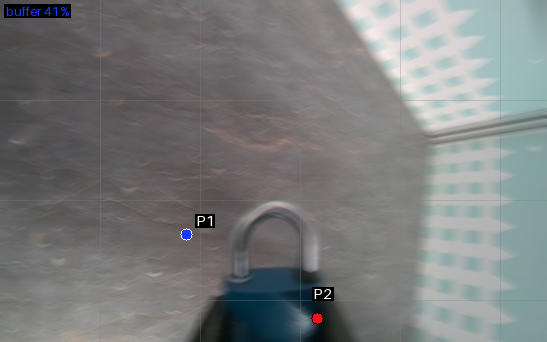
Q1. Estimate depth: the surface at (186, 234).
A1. 235 mm

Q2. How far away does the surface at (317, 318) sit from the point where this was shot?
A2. 82 mm

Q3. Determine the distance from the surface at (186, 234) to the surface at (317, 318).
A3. 185 mm

